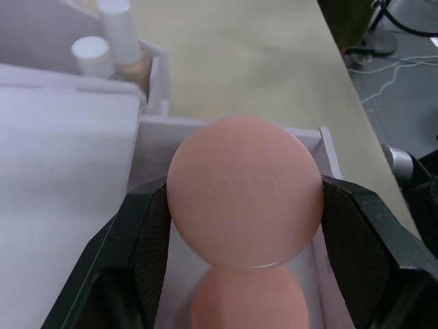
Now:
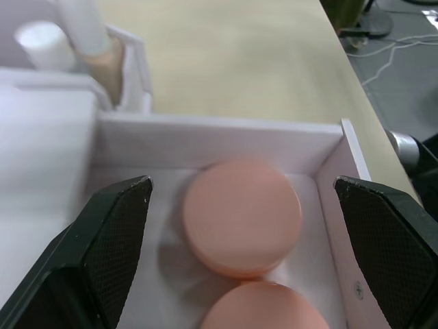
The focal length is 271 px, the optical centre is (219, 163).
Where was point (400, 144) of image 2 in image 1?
[395, 158]
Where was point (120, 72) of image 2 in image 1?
[148, 79]
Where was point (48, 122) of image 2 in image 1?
[99, 119]
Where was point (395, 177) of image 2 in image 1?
[386, 187]
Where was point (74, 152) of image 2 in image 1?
[120, 145]
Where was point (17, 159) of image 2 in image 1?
[76, 147]
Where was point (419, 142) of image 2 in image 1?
[414, 158]
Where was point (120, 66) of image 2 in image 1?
[148, 74]
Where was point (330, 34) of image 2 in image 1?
[334, 53]
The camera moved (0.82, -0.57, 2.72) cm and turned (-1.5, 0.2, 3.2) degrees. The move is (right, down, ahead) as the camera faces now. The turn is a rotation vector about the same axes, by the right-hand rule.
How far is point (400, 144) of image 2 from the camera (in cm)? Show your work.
In image 1: (395, 158)
Lens distortion: small
Without the rotation = (395, 158) rotated by (1.5, -0.2, -3.2) degrees = (393, 141)
Disparity in x = 393 - 400 = -7 px, too small to triangulate
Depth ~ 40.6 cm
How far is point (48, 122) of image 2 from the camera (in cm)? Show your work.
In image 1: (99, 119)
Lens distortion: small
Without the rotation = (99, 119) rotated by (1.5, -0.2, -3.2) degrees = (95, 118)
Disparity in x = 95 - 48 = 47 px
Pixels from centre = 95 - 219 = -124 px
Depth = (focal length * move right - pixels from centre * move ahead) / disparity = (271 * 0.82 - (-124) * 2.72) / 47 = (222.22 - (-337.28)) / 47 = 559.5 / 47 = 11.9 cm
